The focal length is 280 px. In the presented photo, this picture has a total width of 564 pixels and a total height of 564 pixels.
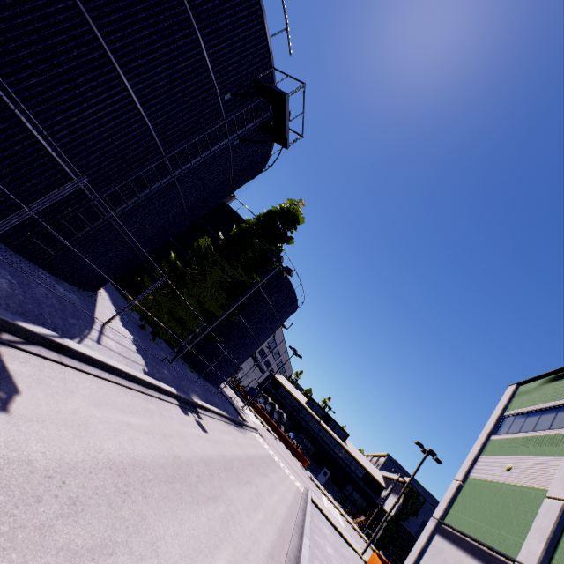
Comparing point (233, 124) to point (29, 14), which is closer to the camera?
point (29, 14)

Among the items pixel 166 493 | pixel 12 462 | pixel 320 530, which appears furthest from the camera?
pixel 320 530

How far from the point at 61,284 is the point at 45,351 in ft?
19.9

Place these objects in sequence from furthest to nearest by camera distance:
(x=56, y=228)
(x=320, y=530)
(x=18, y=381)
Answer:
1. (x=320, y=530)
2. (x=56, y=228)
3. (x=18, y=381)

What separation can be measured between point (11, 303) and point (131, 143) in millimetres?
6400

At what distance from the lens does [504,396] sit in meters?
19.0

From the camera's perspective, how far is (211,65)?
34.5 feet

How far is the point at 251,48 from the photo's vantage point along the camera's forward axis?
11.2 m

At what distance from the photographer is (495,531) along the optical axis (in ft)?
38.3

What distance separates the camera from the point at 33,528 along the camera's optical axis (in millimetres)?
3174

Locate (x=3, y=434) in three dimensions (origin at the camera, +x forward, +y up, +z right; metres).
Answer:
(3.78, -2.05, -3.74)

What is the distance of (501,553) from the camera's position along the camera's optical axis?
10250 mm

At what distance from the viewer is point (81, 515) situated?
3.83m

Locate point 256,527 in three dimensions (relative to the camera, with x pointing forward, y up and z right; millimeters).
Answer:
(8852, -7704, -816)

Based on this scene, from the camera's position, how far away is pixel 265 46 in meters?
11.6

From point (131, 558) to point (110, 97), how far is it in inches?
450

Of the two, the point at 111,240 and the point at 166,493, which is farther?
the point at 111,240

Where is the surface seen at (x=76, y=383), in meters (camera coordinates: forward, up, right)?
(6.41, -2.31, -4.68)

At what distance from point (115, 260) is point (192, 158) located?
598 cm

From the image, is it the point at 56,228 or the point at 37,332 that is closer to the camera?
the point at 37,332

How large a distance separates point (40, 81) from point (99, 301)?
9502 millimetres

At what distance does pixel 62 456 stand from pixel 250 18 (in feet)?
46.9

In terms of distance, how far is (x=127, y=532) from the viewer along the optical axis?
169 inches
